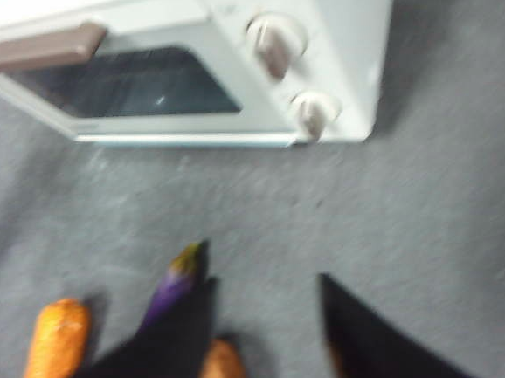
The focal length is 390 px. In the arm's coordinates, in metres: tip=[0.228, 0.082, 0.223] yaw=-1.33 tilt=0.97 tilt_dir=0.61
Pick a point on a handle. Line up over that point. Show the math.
Handle: at (72, 45)
Going straight down, the gripper lands at: (396, 358)
Error right in the picture ≈ -0.136 m
Error up in the picture ≈ 0.170 m
Picture right, in the arm's axes = (cos(yaw), sin(yaw)) = (cos(-1.33), sin(-1.33)) = (0.238, -0.971)
Picture up, in the arm's axes = (-sin(yaw), cos(yaw)) = (0.971, 0.238)
Move = error right * picture right + error up * picture up = -0.136 * (0.238, -0.971) + 0.170 * (0.971, 0.238) = (0.133, 0.173) m
New position = tip + move = (0.228, 0.082) + (0.133, 0.173) = (0.361, 0.255) m
Length of the move = sqrt(0.133^2 + 0.173^2) = 0.218 m
Lined up before the move (within 0.02 m)? 0.218 >= 0.02, so no
